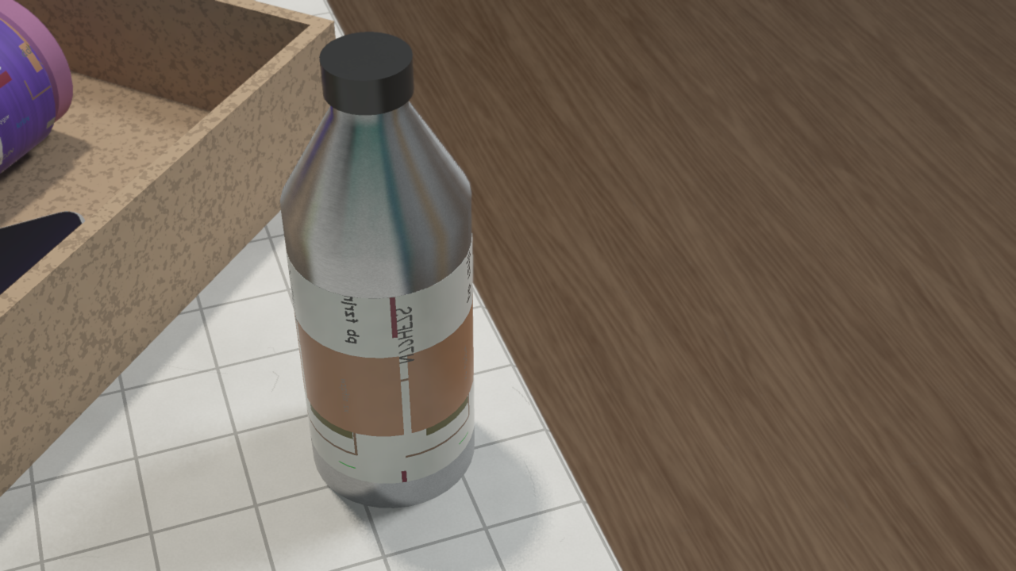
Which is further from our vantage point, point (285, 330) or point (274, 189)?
point (274, 189)

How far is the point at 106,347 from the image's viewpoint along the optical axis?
56.5 centimetres

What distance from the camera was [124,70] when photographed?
0.74 m

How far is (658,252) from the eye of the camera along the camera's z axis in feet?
6.57

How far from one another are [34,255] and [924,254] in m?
1.62

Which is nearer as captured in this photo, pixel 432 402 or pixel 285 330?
pixel 432 402

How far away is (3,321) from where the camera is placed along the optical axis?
0.50 meters

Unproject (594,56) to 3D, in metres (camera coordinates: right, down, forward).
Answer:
(0.157, -0.419, 2.425)

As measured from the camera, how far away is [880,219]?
206.9 centimetres

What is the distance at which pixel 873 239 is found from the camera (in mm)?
2030

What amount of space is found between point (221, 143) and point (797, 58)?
77.67 inches

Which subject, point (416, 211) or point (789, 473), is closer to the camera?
point (416, 211)

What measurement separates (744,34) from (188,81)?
190.5cm

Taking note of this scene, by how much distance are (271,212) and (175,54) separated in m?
0.12

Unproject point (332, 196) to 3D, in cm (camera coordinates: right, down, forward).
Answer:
(-5.8, -2.9, 43.8)

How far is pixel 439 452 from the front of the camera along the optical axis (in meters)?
0.51

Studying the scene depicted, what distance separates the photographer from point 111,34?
0.73 m
